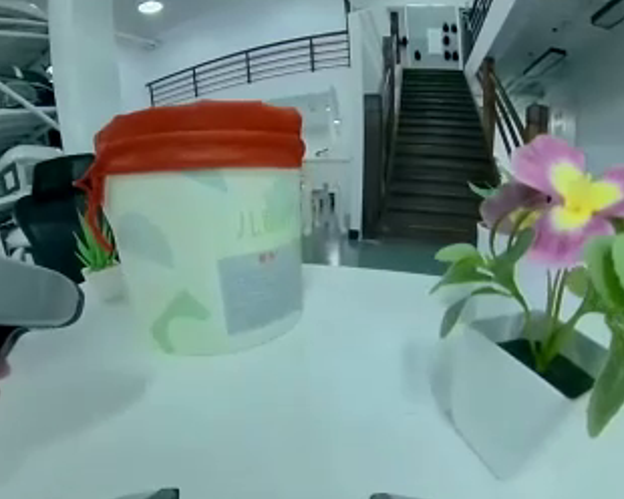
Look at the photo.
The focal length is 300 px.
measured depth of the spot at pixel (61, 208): 110.3cm
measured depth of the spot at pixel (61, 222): 109.8cm
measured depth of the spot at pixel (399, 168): 342.2cm
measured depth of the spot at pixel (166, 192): 19.8cm
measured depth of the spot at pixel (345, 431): 15.0cm
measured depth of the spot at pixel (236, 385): 19.1cm
